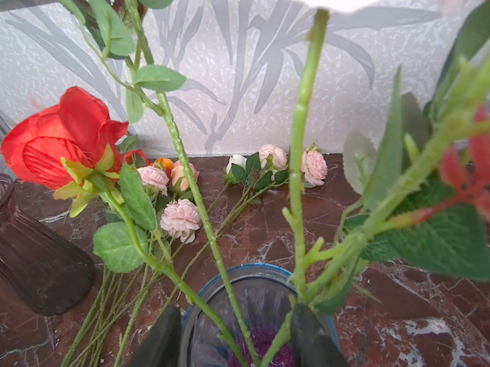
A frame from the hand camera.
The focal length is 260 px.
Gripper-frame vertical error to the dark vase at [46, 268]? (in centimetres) 20.8 centimetres down
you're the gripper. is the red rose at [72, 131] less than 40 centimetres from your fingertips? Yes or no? yes
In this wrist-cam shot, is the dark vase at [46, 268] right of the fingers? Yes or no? no
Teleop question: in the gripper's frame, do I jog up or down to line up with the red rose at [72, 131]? up
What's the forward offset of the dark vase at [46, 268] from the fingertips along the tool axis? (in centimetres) 22.0 centimetres
